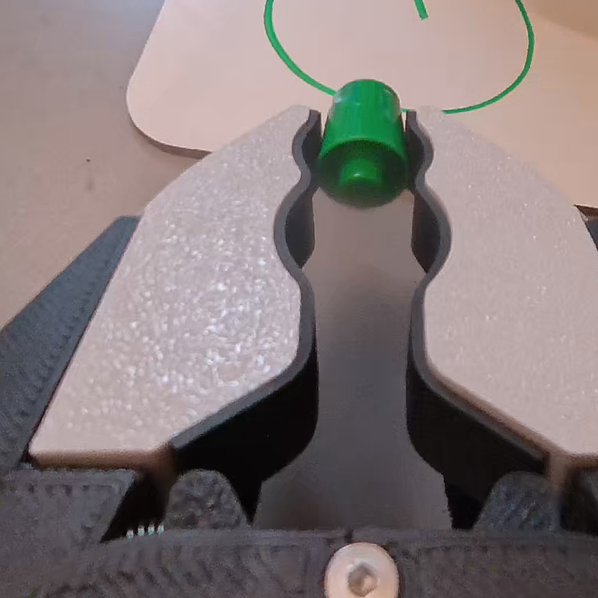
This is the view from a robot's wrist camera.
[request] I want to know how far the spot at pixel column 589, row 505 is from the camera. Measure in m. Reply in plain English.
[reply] Relative to the camera, the spot at pixel column 589, row 505 sits at a depth of 0.064 m.
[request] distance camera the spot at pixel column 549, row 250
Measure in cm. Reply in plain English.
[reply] The spot at pixel column 549, row 250 sits 8.7 cm from the camera.
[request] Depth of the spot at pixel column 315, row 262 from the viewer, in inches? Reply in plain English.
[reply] The range from the camera to the spot at pixel column 315, row 262 is 6.9 in.
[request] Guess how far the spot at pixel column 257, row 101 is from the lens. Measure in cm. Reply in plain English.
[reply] From where the picture was taken, the spot at pixel column 257, row 101 is about 19.0 cm away.
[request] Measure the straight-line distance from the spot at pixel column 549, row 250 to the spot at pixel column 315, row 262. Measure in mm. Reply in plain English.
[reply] The direct distance between the spot at pixel column 549, row 250 and the spot at pixel column 315, row 262 works out to 93 mm.
